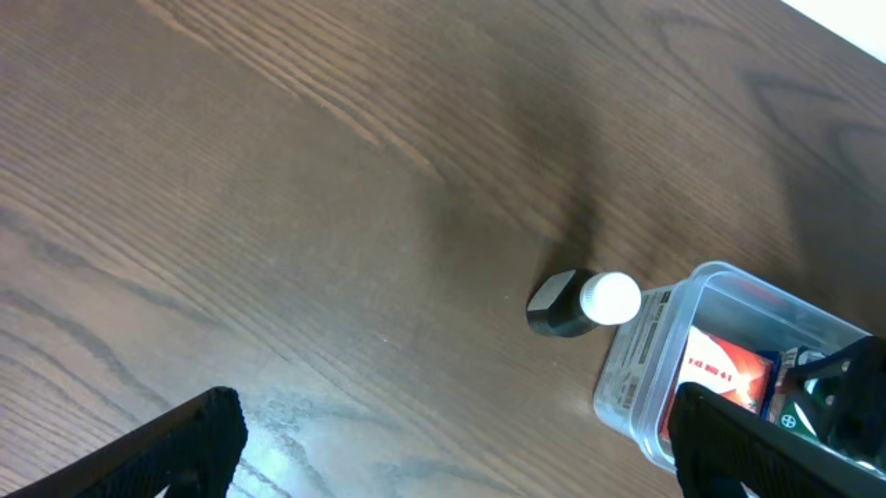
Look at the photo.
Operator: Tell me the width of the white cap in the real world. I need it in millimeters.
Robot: 33 millimetres
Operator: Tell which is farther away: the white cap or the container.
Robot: the container
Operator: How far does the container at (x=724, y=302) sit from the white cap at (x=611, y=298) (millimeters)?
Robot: 122 millimetres
